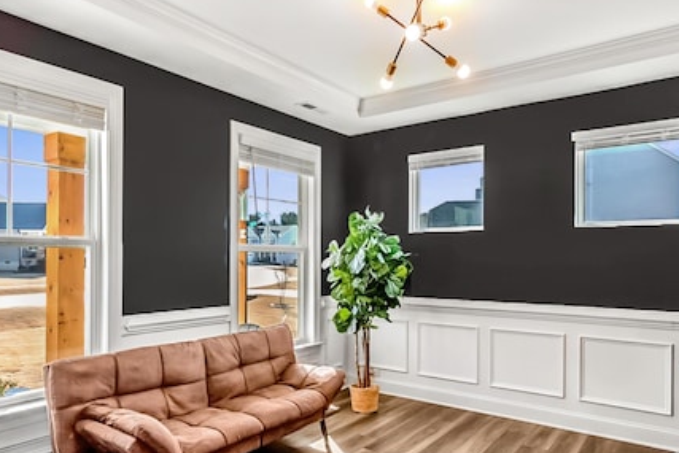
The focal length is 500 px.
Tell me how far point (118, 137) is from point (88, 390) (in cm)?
154

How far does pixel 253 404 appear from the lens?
121 inches

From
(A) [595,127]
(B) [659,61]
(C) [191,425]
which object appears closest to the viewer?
(C) [191,425]

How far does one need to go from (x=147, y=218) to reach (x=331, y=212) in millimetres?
2041

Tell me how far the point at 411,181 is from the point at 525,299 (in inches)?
61.4

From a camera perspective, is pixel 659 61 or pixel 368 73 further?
pixel 368 73

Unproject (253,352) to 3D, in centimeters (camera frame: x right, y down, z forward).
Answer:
(-62, 91, 358)

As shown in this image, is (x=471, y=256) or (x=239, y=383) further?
(x=471, y=256)

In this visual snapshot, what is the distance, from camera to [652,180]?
3.68m

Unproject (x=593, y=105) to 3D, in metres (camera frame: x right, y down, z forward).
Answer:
(1.98, -0.93, 3.89)

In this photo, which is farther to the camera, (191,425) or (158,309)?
(158,309)

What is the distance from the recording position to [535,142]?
414 centimetres

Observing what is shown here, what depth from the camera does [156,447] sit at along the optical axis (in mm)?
2308

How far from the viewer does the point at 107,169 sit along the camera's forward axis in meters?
3.19

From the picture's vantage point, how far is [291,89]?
13.1 feet

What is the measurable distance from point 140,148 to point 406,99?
7.31 feet

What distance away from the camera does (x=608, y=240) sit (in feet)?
12.3

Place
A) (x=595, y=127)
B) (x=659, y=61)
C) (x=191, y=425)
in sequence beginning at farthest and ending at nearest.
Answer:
(x=595, y=127), (x=659, y=61), (x=191, y=425)

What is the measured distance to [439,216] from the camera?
4.74 metres

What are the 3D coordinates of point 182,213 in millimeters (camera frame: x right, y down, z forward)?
(-1111, -80, 3616)

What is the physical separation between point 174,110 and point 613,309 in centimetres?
353

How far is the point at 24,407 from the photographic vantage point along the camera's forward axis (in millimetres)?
2715

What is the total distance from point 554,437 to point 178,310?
2.91m
